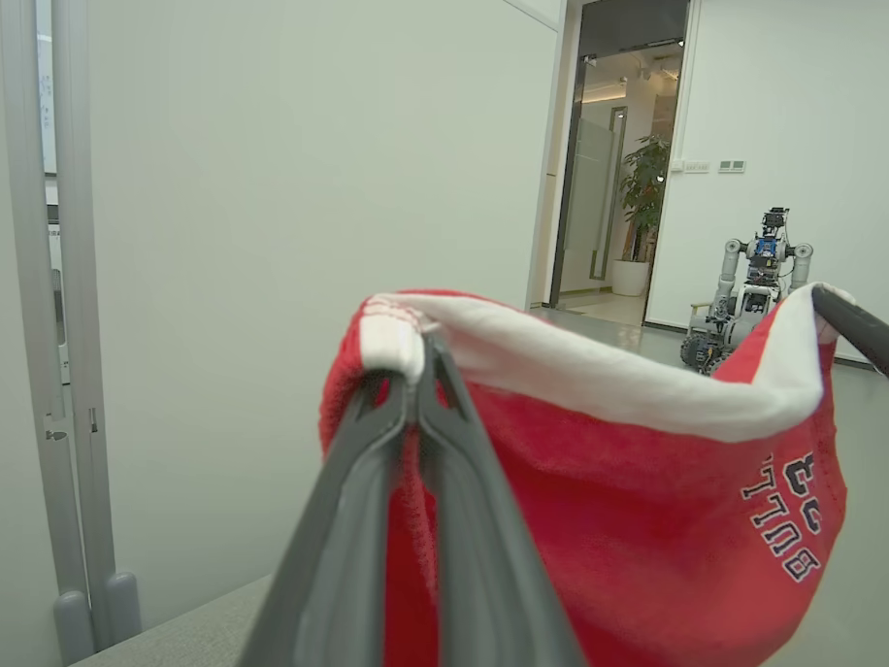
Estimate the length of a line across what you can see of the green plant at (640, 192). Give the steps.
Physical size ≈ 118.3 cm
Edges: (631, 261), (649, 136)
Apparent size = √((649 - 631)² + (261 - 136)²) = 126 px
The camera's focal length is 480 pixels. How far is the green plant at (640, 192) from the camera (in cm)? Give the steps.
Distance from the camera = focal length · physical size / apparent size = 480 · 118.3 / 126 = 450.7 cm
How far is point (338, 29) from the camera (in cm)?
73.9
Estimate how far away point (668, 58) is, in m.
4.144
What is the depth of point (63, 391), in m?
0.595
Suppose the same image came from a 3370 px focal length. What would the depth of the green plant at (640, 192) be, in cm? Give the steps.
Distance from the camera = focal length · physical size / apparent size = 3370 · 118.3 / 126 = 3164.1 cm
